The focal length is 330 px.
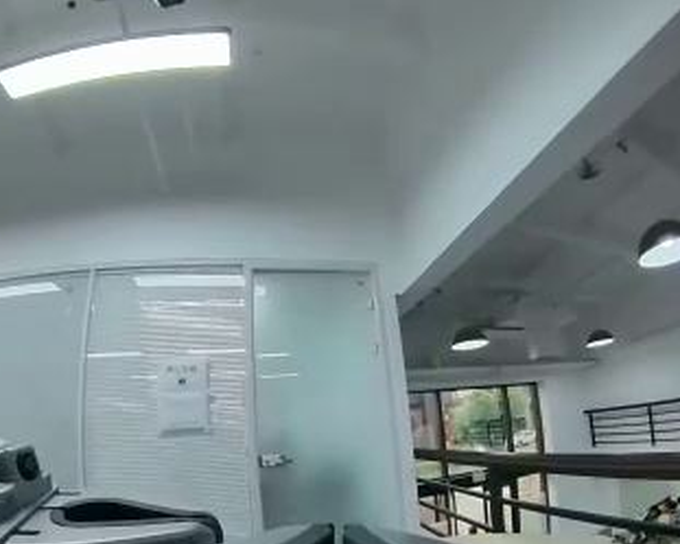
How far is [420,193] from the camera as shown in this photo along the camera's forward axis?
2279 millimetres

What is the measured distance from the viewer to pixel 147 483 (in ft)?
5.234

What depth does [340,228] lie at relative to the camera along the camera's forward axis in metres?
2.672

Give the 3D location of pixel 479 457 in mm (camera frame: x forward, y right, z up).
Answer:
(1448, 744, -929)

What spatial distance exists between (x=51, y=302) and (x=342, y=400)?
7.314ft

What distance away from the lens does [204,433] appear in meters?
1.816

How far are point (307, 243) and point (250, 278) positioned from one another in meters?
0.504

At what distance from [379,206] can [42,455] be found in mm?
3113

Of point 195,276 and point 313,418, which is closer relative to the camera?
point 313,418

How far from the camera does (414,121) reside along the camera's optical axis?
93.97 inches

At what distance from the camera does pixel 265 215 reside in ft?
8.557

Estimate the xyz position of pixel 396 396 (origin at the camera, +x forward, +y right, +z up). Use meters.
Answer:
(2.104, 0.389, -0.827)

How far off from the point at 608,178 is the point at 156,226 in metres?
4.423

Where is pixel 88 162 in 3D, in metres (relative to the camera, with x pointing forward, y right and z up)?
(2.584, -2.137, 1.073)

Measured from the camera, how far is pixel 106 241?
2288 mm

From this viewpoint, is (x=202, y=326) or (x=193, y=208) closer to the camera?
(x=202, y=326)

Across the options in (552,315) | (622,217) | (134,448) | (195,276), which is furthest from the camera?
(552,315)

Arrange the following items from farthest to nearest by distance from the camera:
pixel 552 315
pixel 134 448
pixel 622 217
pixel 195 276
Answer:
pixel 552 315, pixel 622 217, pixel 195 276, pixel 134 448

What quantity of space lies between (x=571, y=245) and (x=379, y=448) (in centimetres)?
415.2

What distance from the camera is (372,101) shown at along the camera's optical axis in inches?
105.34

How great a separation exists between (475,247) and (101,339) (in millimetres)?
2454

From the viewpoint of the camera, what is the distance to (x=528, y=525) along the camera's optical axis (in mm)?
4592

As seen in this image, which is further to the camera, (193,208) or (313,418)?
(193,208)
